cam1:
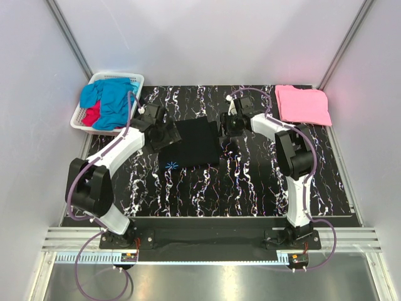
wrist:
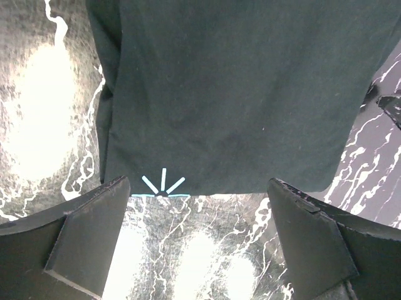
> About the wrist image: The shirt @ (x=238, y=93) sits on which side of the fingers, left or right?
right
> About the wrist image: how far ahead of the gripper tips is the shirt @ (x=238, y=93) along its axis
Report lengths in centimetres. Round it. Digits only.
9
